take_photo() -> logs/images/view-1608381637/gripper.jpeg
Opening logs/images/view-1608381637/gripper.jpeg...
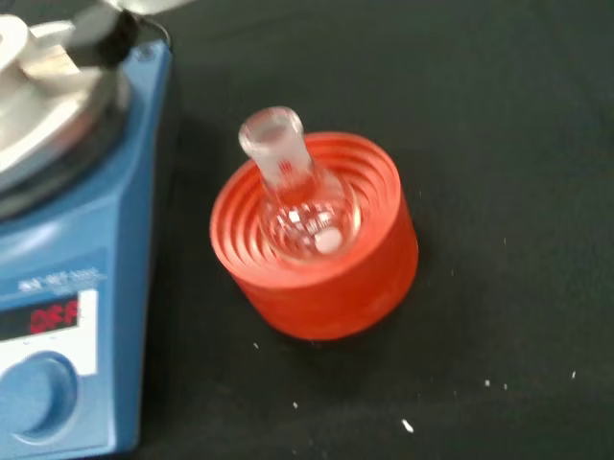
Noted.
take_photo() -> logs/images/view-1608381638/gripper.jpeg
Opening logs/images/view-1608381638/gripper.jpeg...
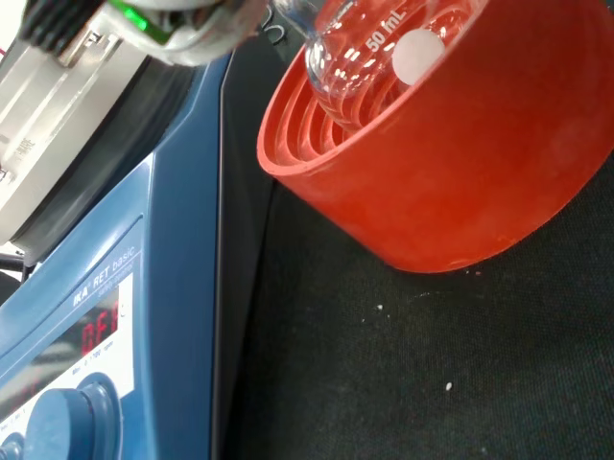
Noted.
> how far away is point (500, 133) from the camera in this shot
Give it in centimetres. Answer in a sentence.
Point (500, 133) is at a depth of 12.7cm.
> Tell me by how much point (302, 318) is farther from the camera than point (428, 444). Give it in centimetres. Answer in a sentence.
Depth-wise, point (302, 318) exceeds point (428, 444) by 6.6cm.
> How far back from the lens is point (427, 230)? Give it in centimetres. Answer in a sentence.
The image puts point (427, 230) at a depth of 14.4cm.
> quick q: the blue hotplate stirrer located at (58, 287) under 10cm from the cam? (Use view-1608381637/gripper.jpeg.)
no
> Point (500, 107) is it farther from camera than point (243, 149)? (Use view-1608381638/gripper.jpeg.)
no
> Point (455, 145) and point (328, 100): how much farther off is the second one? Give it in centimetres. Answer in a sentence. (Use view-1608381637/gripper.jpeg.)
The distance from the camera to point (328, 100) minus the distance to point (455, 145) comes out to 5.8cm.
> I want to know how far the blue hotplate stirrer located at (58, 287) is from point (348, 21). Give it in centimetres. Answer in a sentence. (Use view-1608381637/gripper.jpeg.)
Measured point to point, the blue hotplate stirrer located at (58, 287) and point (348, 21) are 28.9cm apart.
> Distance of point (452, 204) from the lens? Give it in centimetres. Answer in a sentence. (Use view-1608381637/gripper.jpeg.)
The range from the camera to point (452, 204) is 31.0cm.
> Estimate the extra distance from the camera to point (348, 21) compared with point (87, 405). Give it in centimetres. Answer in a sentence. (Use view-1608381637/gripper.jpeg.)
The extra depth of point (348, 21) over point (87, 405) is 18.8cm.
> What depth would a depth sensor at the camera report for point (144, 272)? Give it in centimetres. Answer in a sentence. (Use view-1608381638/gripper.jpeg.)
Along the camera's viewing axis, point (144, 272) is 18.4cm out.
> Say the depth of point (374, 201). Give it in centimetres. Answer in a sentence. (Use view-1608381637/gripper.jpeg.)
From where the picture was taken, point (374, 201) is about 27.2cm away.
